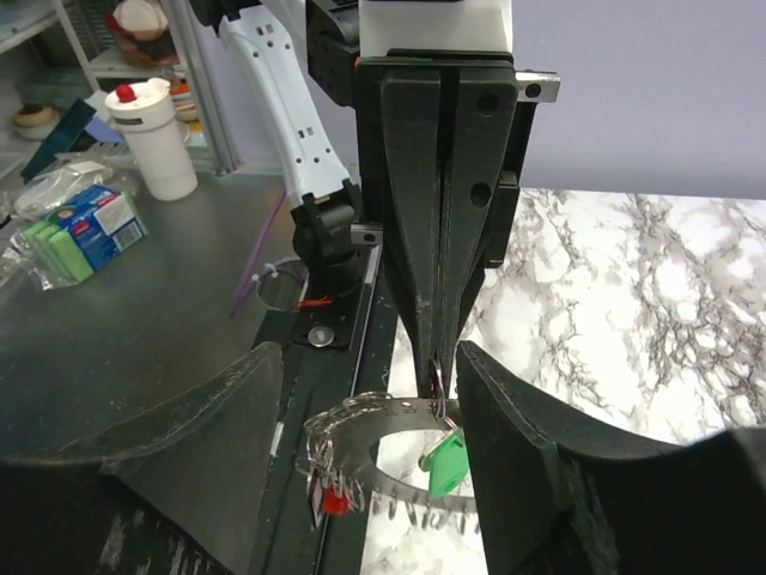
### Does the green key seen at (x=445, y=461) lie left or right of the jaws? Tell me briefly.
Right for the green key seen at (x=445, y=461).

